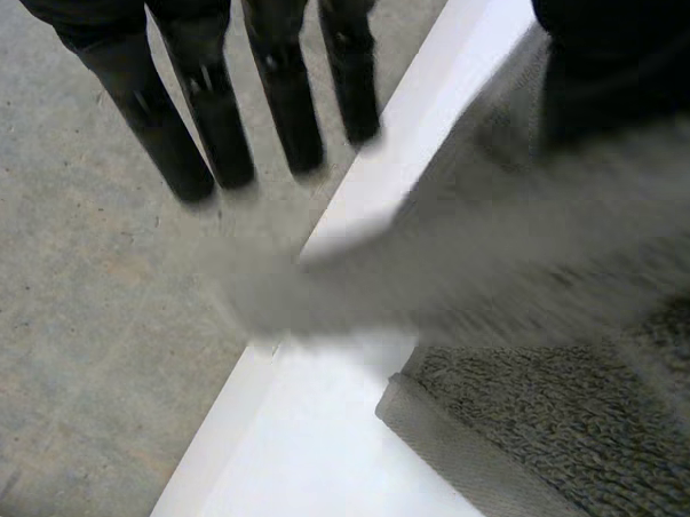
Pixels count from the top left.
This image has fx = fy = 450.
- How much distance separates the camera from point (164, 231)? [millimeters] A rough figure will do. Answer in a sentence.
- I'd say 475 millimeters.
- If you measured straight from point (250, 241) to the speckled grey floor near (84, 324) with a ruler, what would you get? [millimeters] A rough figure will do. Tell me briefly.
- roughly 187 millimeters
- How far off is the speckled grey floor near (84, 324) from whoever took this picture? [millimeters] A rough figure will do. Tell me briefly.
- Approximately 452 millimeters.
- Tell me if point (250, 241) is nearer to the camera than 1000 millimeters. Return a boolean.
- True
